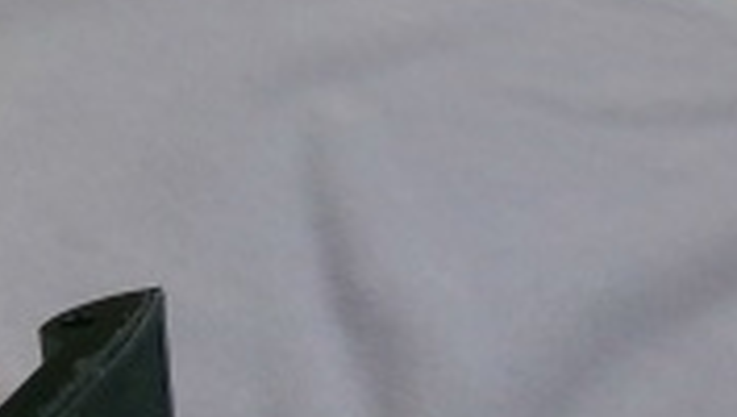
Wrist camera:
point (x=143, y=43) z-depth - 31.1cm
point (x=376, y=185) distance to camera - 26.7cm
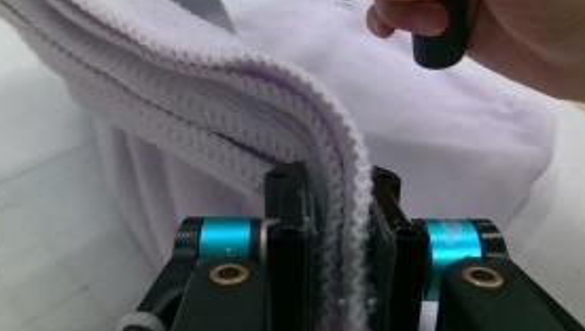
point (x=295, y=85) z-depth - 10.2cm
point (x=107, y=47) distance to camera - 12.3cm
